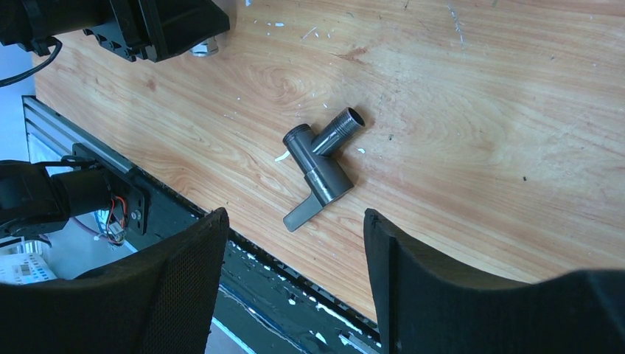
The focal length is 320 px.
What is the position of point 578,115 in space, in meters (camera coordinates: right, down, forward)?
(0.148, -0.033, 0.172)

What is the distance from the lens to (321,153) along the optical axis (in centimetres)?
24.4

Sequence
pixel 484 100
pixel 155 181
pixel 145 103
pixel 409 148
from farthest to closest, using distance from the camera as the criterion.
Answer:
1. pixel 155 181
2. pixel 145 103
3. pixel 409 148
4. pixel 484 100

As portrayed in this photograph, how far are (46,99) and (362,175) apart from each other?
597 mm

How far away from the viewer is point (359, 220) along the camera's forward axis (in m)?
0.260

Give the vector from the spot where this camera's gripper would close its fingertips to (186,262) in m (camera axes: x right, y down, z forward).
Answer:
(-0.032, 0.007, -0.053)

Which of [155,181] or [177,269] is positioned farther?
[155,181]

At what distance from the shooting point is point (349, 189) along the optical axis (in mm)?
246

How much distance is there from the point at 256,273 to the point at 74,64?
16.46 inches

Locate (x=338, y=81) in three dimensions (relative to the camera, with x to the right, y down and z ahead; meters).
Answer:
(0.023, -0.072, 0.245)

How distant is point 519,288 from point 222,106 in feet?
1.021

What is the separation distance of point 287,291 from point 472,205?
0.200m

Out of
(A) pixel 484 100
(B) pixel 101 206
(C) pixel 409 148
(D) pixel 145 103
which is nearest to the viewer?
(A) pixel 484 100

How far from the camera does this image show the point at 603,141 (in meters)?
0.169

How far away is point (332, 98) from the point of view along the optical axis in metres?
0.251

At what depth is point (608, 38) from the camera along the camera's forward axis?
0.160 metres

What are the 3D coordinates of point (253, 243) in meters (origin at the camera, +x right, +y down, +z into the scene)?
(-0.060, 0.073, 0.339)

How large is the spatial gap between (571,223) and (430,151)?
9.0 centimetres

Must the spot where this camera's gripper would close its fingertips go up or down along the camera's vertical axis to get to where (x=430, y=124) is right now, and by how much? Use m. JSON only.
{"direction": "up", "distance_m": 0.054}

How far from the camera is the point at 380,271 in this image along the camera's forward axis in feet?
0.370

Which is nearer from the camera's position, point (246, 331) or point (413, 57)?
point (413, 57)

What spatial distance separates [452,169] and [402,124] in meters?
0.046

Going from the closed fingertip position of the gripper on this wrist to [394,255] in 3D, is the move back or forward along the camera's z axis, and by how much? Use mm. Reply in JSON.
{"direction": "back", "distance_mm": 55}

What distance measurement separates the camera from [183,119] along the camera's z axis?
0.356m

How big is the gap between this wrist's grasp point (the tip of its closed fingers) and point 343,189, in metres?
0.096

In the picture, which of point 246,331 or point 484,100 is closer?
point 484,100

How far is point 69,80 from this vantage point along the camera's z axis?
1.590ft
